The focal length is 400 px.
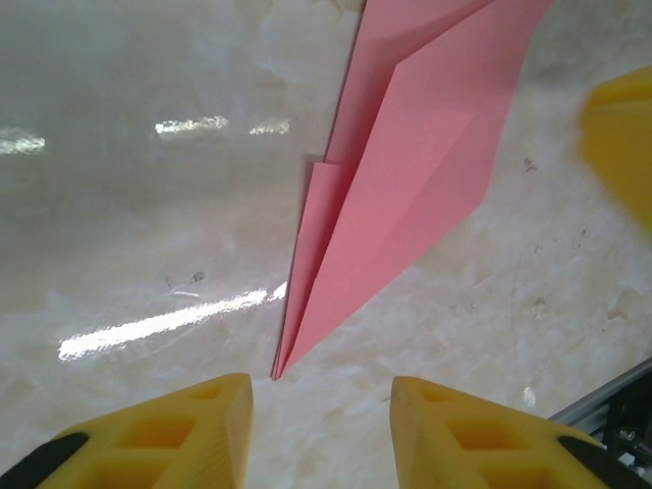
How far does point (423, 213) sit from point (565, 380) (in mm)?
211

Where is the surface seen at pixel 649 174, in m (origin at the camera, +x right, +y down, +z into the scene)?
(0.078, -0.017, 0.093)

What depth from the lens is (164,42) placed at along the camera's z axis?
0.121m

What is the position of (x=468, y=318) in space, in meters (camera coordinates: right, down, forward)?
(0.083, 0.039, 0.224)

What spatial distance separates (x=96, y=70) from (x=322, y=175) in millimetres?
82

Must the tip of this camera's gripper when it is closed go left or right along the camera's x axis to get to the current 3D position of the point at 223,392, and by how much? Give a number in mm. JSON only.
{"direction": "left", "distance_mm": 20}

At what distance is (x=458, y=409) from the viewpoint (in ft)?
0.239

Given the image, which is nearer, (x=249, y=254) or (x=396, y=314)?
(x=249, y=254)

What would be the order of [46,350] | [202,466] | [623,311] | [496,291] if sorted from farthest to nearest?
[623,311] > [496,291] > [46,350] > [202,466]

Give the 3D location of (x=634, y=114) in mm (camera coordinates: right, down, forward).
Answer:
(74, -31, 93)

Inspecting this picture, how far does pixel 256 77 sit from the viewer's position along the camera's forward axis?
13.6 centimetres

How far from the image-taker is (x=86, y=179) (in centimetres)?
12.2

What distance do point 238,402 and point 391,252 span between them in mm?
120

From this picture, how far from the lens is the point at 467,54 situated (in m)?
0.174

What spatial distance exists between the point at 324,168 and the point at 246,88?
42mm

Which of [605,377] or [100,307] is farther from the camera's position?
[605,377]

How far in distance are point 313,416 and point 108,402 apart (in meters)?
0.091

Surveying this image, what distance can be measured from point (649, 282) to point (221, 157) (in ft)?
1.169

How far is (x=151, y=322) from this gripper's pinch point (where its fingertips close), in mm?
79

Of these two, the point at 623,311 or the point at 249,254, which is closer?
the point at 249,254

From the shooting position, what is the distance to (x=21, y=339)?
0.412ft

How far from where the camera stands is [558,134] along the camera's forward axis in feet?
0.716

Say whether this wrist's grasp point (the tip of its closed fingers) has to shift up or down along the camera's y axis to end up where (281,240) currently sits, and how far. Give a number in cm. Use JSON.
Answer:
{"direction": "up", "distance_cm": 3.7}

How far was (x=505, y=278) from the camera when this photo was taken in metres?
0.230

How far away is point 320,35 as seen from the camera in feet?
0.467

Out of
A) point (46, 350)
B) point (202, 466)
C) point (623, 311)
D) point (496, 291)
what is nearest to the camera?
point (202, 466)

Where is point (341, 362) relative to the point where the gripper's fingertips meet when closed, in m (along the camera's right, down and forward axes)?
(0.010, 0.020, 0.097)
